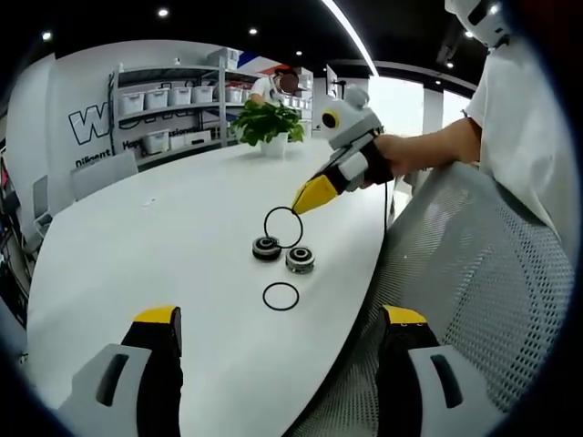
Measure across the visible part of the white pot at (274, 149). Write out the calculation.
True size ≈ 12.6 cm
Opposite edges: (260, 145), (285, 145)
Size in the image = 285 - 260 = 25 px
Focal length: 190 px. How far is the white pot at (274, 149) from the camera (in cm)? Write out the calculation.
Distance from the camera = focal length · true size / size in the image = 190 · 12.6 / 25 = 95.8 cm
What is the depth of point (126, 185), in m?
0.656
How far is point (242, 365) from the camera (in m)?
0.144
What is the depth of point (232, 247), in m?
0.307
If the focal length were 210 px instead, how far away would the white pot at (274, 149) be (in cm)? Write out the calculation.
Distance from the camera = focal length · true size / size in the image = 210 · 12.6 / 25 = 105.8 cm
